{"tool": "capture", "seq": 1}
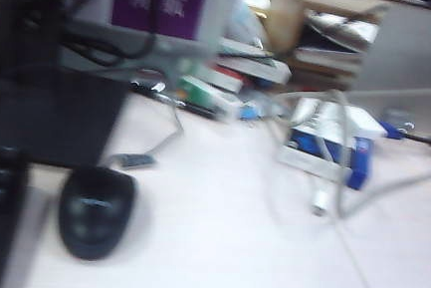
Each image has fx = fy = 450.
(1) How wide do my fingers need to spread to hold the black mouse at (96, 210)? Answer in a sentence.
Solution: The physical width of the black mouse at (96, 210) comes out to 2.1 in.
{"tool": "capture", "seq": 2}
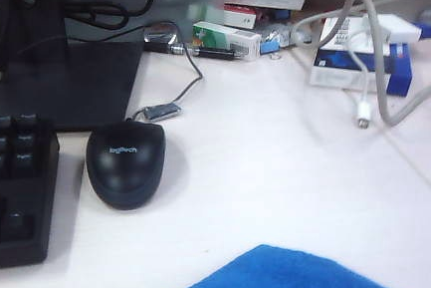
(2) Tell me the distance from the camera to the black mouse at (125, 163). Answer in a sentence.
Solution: The range from the camera to the black mouse at (125, 163) is 12.8 in.
